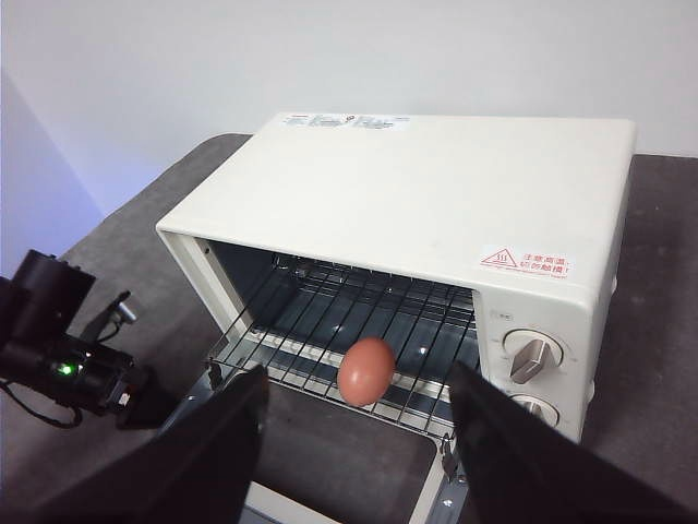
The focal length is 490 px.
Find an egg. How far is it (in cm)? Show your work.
Position in the image: (366, 366)
Edges: (354, 405), (377, 337)
Apparent size = sqrt((377 - 354)**2 + (405 - 337)**2) = 72 px
Real size ~ 6.2 cm
Depth = focal length * real size / apparent size = 490 * 6.2 / 72 = 42.2 cm
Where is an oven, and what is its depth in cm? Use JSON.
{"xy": [454, 239], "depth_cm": 33.4}
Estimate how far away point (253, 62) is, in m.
0.870
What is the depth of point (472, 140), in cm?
42.5
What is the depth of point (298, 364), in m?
0.509
